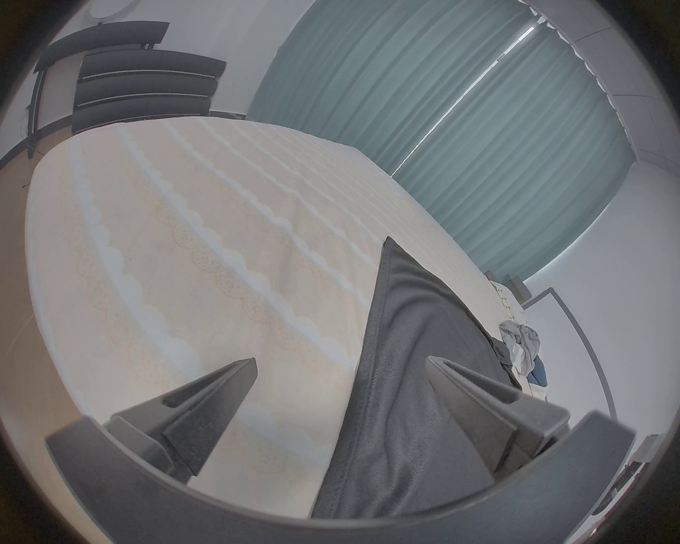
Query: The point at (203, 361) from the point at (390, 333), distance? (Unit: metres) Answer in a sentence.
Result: The distance of the point at (203, 361) from the point at (390, 333) is about 0.175 m.
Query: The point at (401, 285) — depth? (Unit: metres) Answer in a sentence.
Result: The z-distance from the camera to the point at (401, 285) is 0.272 m.
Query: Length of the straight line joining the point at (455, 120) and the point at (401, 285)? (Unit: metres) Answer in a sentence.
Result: Going straight from the point at (455, 120) to the point at (401, 285) covers 1.613 m.
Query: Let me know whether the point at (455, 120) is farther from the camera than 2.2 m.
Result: No
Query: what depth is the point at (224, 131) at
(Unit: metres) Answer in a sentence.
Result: Relative to the camera, the point at (224, 131) sits at a depth of 0.264 m.
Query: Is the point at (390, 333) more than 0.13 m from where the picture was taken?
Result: Yes
